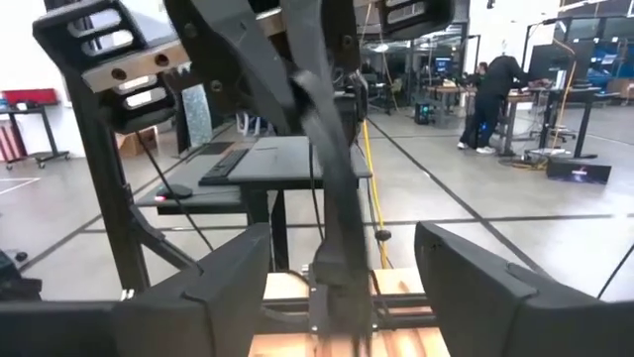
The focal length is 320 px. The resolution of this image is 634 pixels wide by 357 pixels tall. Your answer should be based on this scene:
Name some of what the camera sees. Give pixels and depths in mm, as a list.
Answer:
- person (495, 94): 4299 mm

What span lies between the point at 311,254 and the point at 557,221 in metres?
2.189

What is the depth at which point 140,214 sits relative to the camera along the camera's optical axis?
0.525 m

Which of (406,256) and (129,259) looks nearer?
(129,259)

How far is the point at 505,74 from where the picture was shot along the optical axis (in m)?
4.164

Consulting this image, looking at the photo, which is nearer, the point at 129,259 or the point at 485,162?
the point at 129,259

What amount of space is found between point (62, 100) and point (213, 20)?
6.280m

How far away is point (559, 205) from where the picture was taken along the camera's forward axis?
307.2cm

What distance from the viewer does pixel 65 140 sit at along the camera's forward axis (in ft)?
16.648

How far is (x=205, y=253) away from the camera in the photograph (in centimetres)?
244.0

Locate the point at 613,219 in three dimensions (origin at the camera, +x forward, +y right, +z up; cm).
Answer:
(278.0, 262.3, -34.3)

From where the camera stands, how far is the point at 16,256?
243.5 centimetres

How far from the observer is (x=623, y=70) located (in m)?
5.026

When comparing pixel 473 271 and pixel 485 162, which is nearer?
pixel 473 271

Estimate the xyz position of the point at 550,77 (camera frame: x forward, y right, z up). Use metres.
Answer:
(3.942, 2.933, 1.273)

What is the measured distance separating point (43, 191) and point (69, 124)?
170.5 centimetres

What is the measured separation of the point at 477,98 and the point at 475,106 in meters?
0.121

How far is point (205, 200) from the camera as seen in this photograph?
1.048 m
